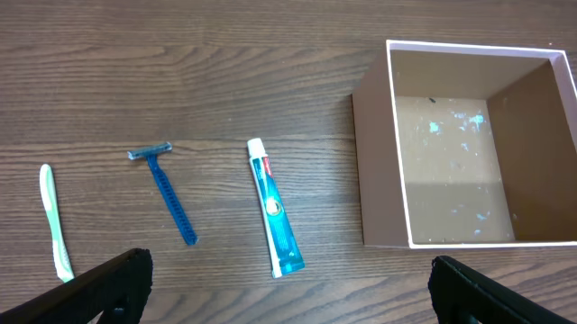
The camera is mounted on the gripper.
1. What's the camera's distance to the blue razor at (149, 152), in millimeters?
approximately 303 millimetres
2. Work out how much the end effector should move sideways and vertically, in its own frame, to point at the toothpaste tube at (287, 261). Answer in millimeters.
left 2 millimetres, down 148 millimetres
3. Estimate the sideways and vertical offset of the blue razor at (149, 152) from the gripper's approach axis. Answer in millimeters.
left 145 millimetres, down 52 millimetres
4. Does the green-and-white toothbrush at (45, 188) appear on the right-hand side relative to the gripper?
no
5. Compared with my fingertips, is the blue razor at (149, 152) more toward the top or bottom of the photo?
top
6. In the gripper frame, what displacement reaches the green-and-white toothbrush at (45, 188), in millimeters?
left 245 millimetres, down 80 millimetres, forward 179 millimetres
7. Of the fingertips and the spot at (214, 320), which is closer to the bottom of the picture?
the spot at (214, 320)
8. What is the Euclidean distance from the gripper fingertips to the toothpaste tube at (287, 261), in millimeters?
approximately 211 millimetres
